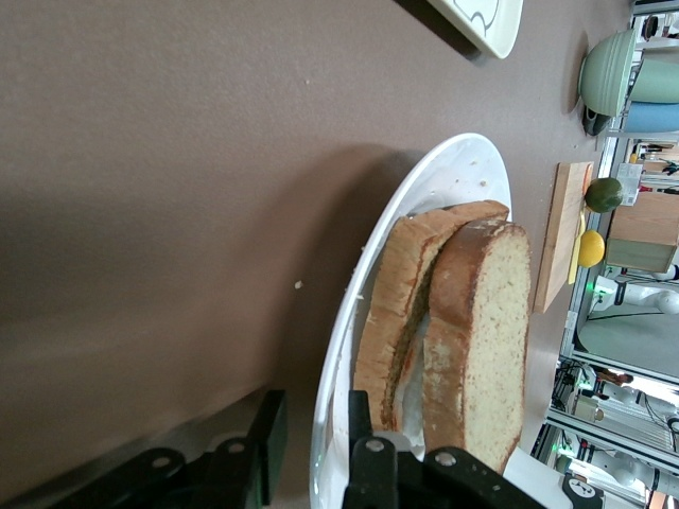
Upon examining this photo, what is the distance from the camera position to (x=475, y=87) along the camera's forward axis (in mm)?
282

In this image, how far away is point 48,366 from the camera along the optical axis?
9.6cm

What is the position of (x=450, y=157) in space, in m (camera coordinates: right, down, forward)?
(0.049, -0.046, 0.187)

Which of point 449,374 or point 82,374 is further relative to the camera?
point 449,374

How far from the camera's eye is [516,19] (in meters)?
0.28

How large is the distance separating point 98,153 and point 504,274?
0.527ft

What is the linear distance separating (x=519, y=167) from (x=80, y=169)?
0.41 meters

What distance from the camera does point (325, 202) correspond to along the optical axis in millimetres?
170

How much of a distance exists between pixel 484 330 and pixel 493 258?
0.03m

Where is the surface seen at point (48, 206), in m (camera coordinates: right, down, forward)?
(-0.065, -0.012, 0.090)

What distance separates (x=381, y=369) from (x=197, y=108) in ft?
0.38

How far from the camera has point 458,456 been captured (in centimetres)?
10.8

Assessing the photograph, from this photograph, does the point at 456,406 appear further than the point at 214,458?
Yes

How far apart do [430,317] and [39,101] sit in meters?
0.14

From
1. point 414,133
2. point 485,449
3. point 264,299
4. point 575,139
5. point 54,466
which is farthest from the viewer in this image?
point 575,139

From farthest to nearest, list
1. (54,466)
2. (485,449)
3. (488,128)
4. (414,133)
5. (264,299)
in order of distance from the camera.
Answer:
(488,128) > (414,133) > (485,449) > (264,299) > (54,466)

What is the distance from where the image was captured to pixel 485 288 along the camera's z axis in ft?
0.53

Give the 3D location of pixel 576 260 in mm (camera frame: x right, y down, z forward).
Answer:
(510, 2, 892)

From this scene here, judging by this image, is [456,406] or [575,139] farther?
[575,139]

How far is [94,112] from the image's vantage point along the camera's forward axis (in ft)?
0.31

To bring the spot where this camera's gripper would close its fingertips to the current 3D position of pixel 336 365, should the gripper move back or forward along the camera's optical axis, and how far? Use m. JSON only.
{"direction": "back", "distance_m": 0.029}

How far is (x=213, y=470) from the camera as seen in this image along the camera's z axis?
4.03 inches

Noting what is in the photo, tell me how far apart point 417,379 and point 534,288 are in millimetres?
537

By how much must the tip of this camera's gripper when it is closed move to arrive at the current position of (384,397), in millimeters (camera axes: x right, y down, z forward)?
(27, -6, 2)

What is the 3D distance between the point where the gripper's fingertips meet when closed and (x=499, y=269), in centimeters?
9.8

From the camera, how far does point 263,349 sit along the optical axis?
0.16 m

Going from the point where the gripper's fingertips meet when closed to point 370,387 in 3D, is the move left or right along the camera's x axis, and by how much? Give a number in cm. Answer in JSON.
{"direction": "right", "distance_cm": 2.2}
